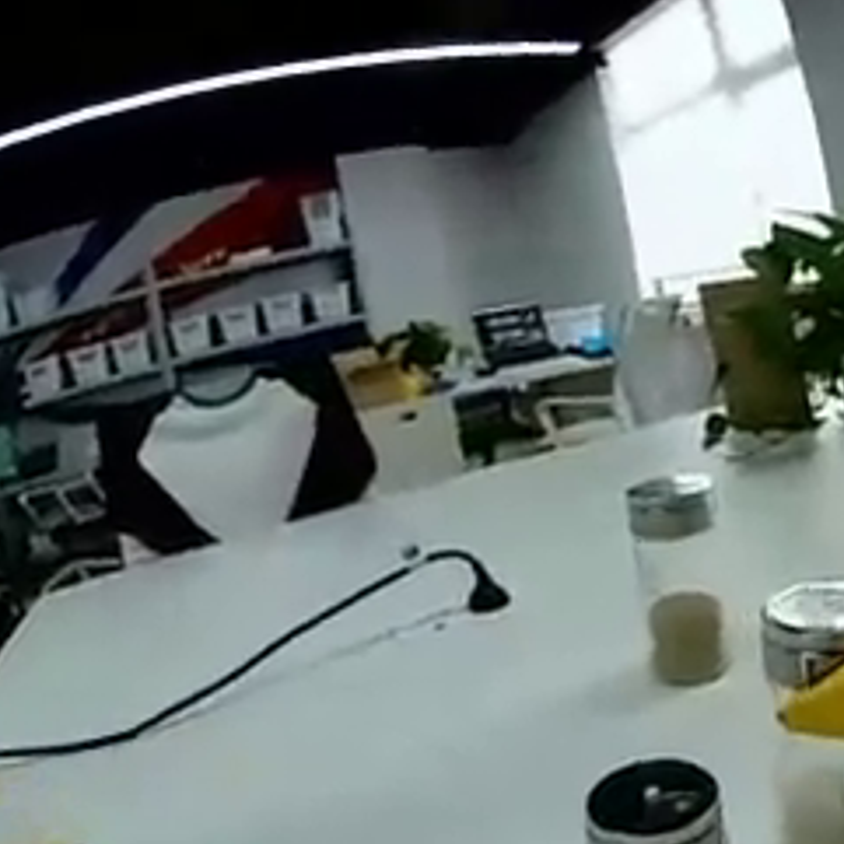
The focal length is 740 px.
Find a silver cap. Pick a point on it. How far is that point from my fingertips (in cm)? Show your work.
Where the fingertips would meet: at (481, 816), depth ≈ 12.4 cm
Silver cap: at (670, 506), depth ≈ 41.5 cm
Ahead = object depth - fingertip depth = 41.5 - 12.4 = 29.1 cm
Right of the fingertips ≈ 10.3 cm
Down from the fingertips ≈ -6.6 cm
Distance = √(ahead² + right² + down²) = √(29.1² + 10.3² + (-6.6)²) = 31.6 cm
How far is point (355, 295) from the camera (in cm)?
486.2
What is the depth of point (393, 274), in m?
4.998
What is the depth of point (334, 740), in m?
0.458
